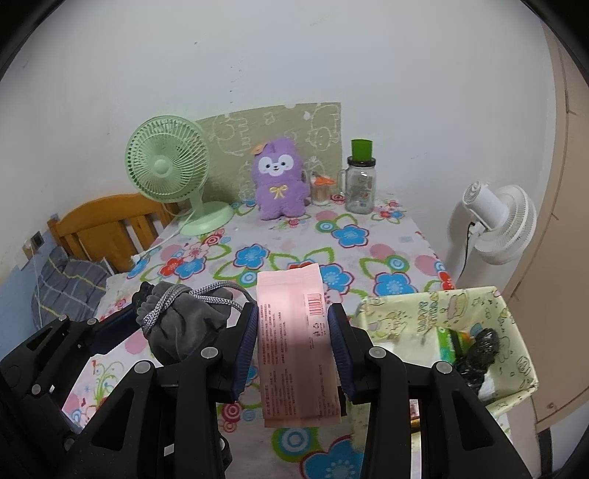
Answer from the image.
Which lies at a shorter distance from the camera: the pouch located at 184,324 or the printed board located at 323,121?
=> pouch
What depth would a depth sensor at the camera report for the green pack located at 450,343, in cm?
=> 20.8
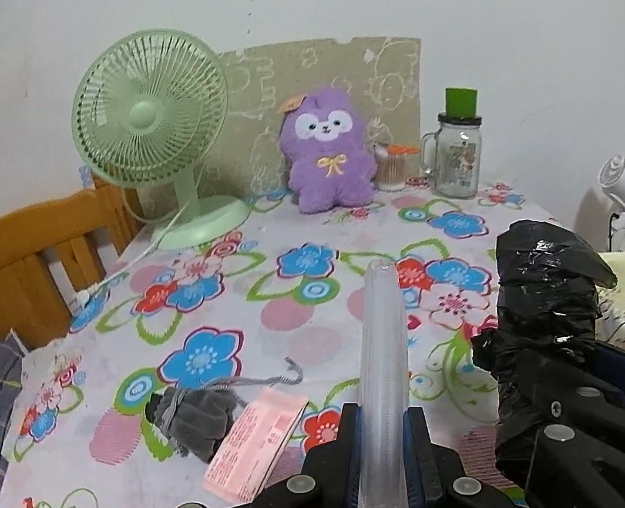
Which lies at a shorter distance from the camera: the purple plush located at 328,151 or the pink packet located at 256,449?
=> pink packet
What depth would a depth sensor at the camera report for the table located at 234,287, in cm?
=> 40.7
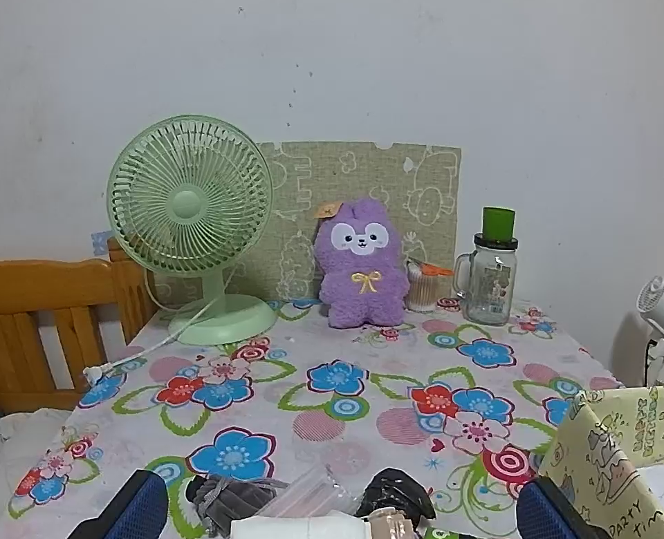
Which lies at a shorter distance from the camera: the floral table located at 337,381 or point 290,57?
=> floral table located at 337,381
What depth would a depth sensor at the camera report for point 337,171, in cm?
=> 73.2
